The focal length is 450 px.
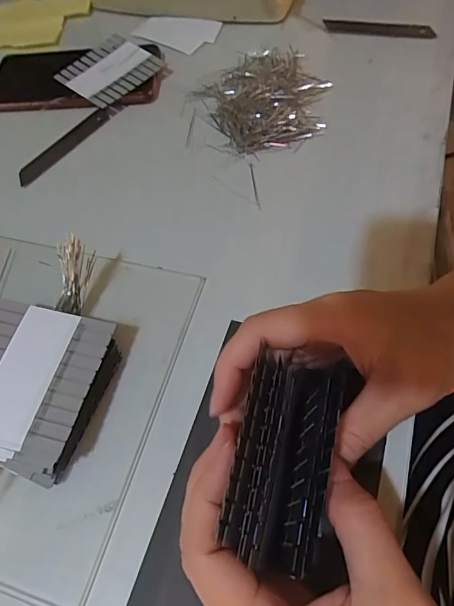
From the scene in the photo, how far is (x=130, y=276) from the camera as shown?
0.315 m

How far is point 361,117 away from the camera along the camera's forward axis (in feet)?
1.224

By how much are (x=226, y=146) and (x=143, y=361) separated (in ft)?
0.635

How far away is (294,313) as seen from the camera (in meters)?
0.207

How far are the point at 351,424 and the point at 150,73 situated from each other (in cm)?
35.9

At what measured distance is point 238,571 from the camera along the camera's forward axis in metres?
0.161

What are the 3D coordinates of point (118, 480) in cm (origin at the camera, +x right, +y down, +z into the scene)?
(-6.1, 10.0, 25.1)

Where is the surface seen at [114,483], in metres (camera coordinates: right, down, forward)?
(-0.063, 0.101, 0.250)

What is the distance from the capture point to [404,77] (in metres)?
0.386

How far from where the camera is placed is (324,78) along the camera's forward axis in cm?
38.9

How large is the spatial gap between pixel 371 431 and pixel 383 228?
16.3 cm

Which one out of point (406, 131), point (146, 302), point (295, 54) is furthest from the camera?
point (295, 54)

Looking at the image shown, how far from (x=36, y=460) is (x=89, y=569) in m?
0.062

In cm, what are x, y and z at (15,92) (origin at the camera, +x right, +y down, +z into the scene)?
(-19.8, -19.7, 41.8)

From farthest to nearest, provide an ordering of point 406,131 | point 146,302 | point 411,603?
1. point 406,131
2. point 146,302
3. point 411,603

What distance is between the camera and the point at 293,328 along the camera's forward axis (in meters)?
0.205

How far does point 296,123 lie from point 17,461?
0.314m

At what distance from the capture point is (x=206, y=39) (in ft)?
1.473

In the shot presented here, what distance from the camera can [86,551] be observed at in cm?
23.5

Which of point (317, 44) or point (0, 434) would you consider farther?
point (317, 44)

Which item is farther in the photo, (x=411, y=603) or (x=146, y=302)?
(x=146, y=302)

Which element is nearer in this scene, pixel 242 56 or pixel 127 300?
pixel 127 300

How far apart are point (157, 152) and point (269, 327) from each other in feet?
0.781
